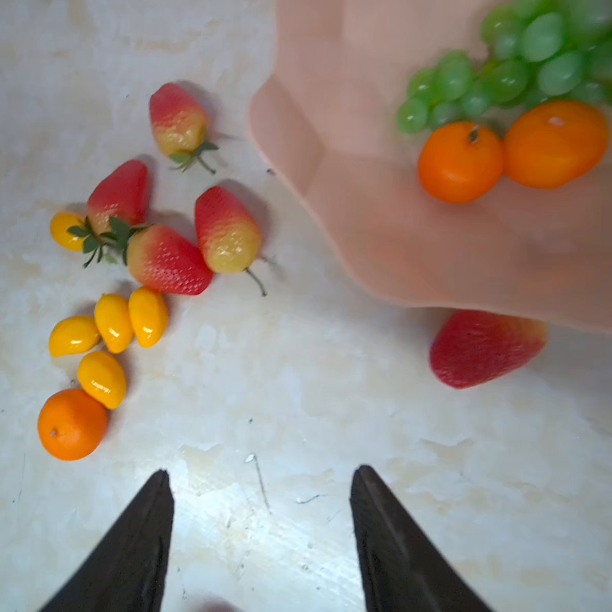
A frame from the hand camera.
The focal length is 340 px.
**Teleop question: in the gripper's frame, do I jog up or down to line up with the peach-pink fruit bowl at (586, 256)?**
up

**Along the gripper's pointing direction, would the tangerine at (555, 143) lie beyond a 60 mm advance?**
yes

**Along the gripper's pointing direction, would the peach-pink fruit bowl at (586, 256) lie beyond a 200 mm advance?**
no

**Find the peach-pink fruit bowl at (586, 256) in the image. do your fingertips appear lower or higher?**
lower

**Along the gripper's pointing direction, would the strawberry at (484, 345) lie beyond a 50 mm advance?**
yes

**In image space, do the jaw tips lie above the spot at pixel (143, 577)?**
yes

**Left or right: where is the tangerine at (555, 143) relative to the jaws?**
right

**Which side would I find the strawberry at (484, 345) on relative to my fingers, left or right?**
right

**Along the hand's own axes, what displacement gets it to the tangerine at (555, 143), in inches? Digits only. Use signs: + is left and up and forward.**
[-5.7, 2.9, 4.9]

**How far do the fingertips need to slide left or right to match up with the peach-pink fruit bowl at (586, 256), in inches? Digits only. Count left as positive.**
-6.1

